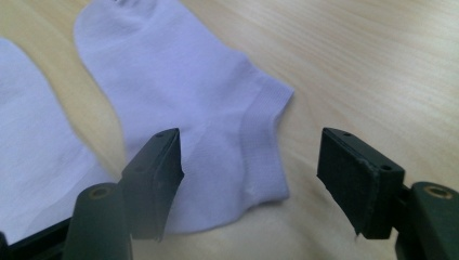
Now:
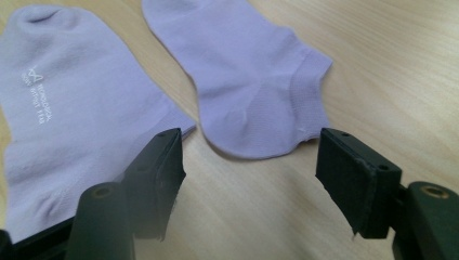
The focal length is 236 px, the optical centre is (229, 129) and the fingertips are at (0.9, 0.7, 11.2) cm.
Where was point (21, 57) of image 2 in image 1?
out of view
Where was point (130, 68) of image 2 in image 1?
[47, 113]
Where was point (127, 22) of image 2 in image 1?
[53, 51]
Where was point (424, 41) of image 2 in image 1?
[400, 60]
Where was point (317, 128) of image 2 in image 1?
[269, 188]
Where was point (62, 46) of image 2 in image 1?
out of view
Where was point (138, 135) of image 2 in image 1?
[41, 210]
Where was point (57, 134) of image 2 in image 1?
out of view
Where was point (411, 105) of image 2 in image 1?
[385, 141]
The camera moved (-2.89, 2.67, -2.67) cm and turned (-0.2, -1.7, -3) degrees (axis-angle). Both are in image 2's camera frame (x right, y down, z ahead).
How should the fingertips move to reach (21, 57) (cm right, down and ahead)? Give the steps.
Same point in image 1: out of view, so can't triangulate
Depth ≈ 16.2 cm
Right of the camera = (x − centre x) × depth ÷ focal length = (21 − 229) × 16.2 ÷ 236 = -14.3 cm
Down from the camera = (y − centre y) × depth ÷ focal length = (57 − 129) × 16.2 ÷ 236 = -4.9 cm
Offset = (right, down, depth) − fingertips = (-14.3, -4.9, 16.2) − (0.9, 0.7, 11.2) = (-15.2, -5.6, 5.0) cm
Is that point where the fingertips would close? no
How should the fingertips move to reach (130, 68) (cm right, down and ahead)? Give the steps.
Same point in image 1: (47, 113)
Lens distortion: small
Corrected for the turn = (47, 113) rotated by (0.2, 1.7, 3) degrees = (59, 103)
Parallax in x = 59 − 130 = -71 px
Pixels from centre = 59 − 229 = -170 px
Depth = (focal length × move right − pixels from centre × move ahead) ÷ parallax = (236 × (-2.89) − (-170) × (-2.67)) ÷ (-71) = (-682.04 − 453.9) ÷ (-71) = -1135.94 ÷ (-71) = 16.0 cm
Right of the camera = (x − centre x) × depth ÷ focal length = (130 − 229) × 16.0 ÷ 236 = -6.7 cm
Down from the camera = (y − centre y) × depth ÷ focal length = (68 − 129) × 16.0 ÷ 236 = -4.1 cm
Offset = (right, down, depth) − fingertips = (-6.7, -4.1, 16.0) − (0.9, 0.7, 11.2) = (-7.6, -4.8, 4.8) cm
Is that point where the fingertips would close? no
